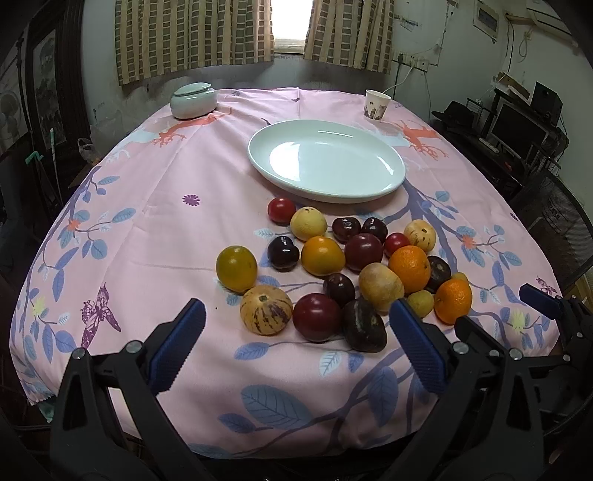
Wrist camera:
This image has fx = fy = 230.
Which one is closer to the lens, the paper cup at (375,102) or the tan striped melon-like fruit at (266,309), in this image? the tan striped melon-like fruit
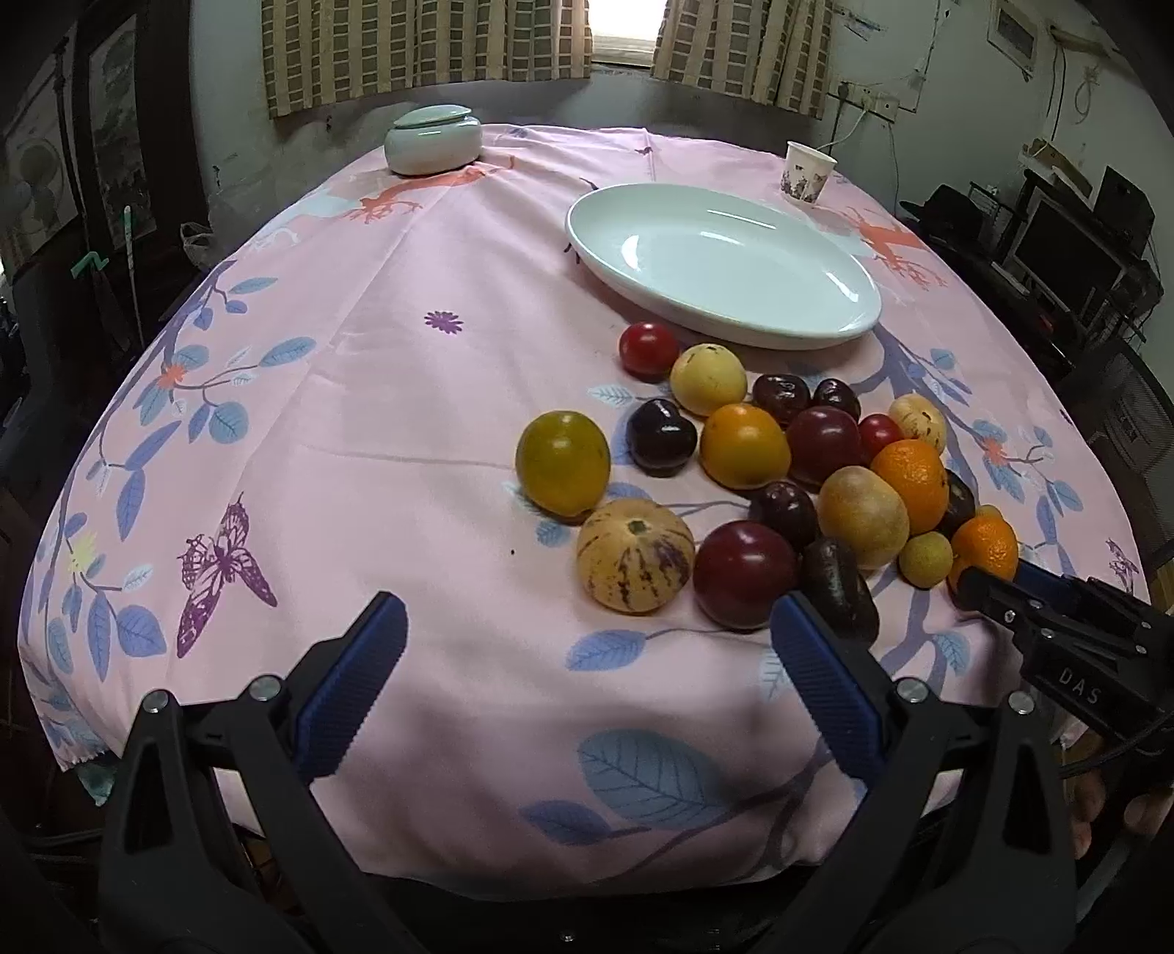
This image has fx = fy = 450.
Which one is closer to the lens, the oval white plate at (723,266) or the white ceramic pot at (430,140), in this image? the oval white plate
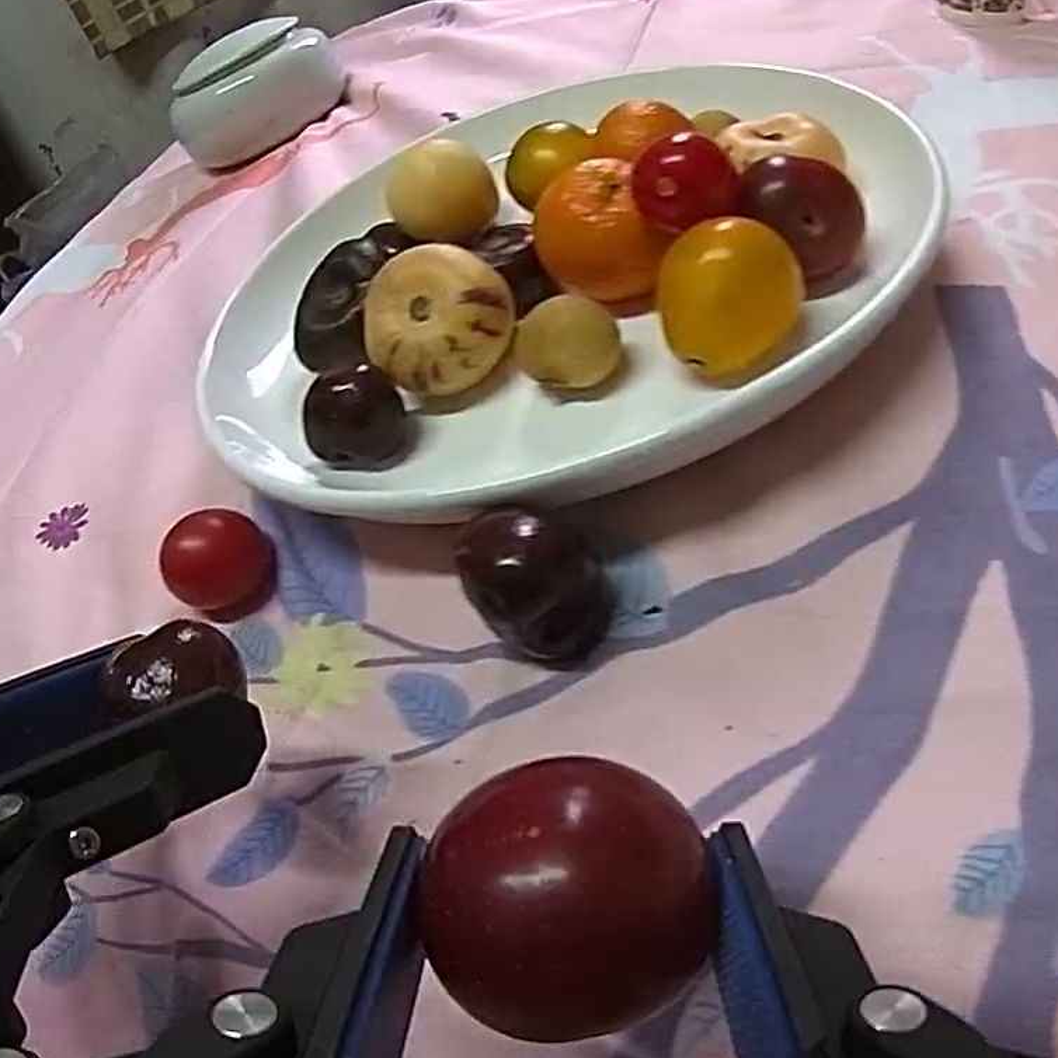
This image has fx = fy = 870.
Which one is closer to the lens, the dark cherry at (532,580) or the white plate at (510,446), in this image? the dark cherry
